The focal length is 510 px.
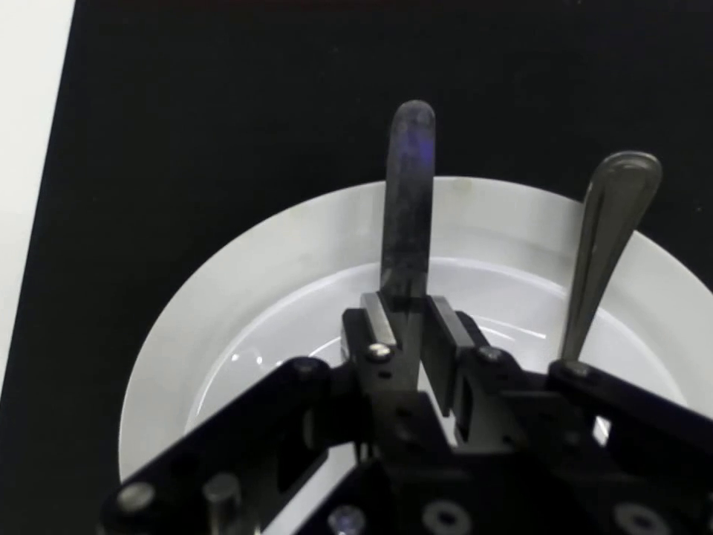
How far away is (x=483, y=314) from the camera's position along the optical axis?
0.637ft

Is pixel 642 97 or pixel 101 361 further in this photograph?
pixel 101 361

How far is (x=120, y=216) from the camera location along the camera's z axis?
0.199 metres

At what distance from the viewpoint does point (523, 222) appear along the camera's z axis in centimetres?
17.8

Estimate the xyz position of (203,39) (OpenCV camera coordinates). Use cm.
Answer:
(-5.6, -8.4, 18.3)

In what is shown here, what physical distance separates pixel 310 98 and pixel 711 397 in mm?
175

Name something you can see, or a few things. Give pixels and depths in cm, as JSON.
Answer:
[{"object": "fork", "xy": [606, 222], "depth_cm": 16.9}, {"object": "black mat", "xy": [209, 111], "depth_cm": 18.9}, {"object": "white plate", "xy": [253, 260], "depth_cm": 18.1}]

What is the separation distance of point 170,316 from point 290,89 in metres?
0.096

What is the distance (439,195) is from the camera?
0.174 m

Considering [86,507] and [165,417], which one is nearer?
[165,417]

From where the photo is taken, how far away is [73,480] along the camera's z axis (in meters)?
0.229

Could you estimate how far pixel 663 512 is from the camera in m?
0.076

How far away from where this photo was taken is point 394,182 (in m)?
0.163

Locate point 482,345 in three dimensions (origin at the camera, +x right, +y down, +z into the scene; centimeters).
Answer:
(3.3, 2.1, 13.9)

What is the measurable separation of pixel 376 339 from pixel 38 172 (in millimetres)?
160

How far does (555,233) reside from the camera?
7.01 inches

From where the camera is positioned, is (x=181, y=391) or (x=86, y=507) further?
(x=86, y=507)

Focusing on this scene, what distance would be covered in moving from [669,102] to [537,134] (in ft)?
0.140
